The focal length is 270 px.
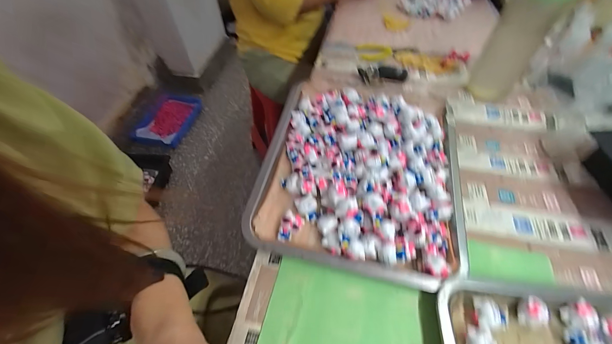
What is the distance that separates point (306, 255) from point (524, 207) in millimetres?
298

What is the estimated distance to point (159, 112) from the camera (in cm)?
171.8

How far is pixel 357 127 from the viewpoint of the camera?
15.24 inches

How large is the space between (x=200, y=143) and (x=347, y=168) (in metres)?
1.374

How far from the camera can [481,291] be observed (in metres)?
0.276

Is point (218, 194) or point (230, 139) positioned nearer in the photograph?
point (218, 194)

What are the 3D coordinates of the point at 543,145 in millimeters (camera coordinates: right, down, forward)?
(371, -42, 421)

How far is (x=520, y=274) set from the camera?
29.9 cm

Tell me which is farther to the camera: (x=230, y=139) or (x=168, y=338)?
(x=230, y=139)

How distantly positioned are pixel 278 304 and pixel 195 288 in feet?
0.285

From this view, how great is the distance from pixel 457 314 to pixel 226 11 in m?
2.602

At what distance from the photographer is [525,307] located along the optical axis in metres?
0.264

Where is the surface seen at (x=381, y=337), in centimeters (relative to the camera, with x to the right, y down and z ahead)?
(7.5, 16.3, 26.6)

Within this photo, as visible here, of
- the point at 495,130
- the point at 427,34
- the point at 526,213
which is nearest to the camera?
the point at 526,213

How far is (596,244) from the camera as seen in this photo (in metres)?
0.323

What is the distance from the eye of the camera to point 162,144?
1477mm

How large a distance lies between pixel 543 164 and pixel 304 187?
35.7cm

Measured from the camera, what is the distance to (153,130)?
1656 mm

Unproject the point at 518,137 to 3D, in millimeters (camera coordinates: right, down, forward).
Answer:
(336, -55, 426)

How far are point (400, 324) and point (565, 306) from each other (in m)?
0.164

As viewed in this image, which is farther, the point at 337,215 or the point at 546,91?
the point at 546,91

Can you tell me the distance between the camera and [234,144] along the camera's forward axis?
1.552 metres

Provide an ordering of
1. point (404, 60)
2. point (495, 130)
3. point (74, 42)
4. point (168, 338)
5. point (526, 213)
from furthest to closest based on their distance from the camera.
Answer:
point (74, 42) → point (404, 60) → point (495, 130) → point (526, 213) → point (168, 338)
